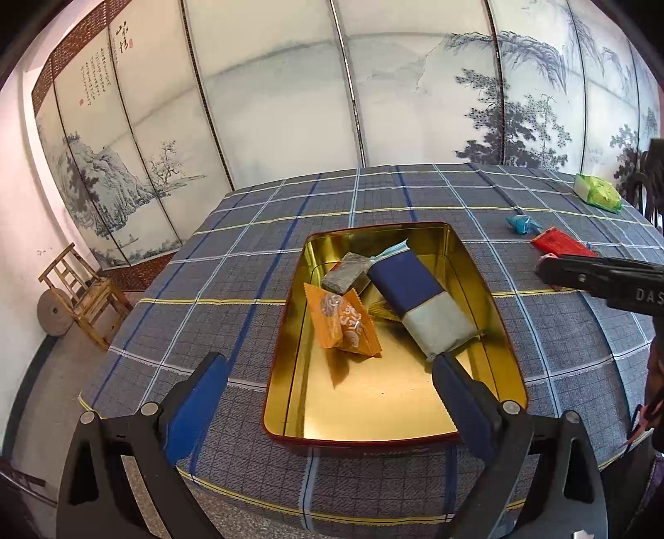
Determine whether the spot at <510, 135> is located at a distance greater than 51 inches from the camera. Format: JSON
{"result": false}
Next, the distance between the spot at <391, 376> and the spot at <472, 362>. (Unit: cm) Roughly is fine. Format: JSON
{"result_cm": 8}
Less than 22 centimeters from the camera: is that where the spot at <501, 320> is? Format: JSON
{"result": true}
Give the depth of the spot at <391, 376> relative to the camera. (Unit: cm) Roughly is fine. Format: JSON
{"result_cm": 20}
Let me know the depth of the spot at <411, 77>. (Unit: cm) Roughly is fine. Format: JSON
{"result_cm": 56}
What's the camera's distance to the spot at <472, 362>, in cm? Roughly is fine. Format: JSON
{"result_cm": 19}
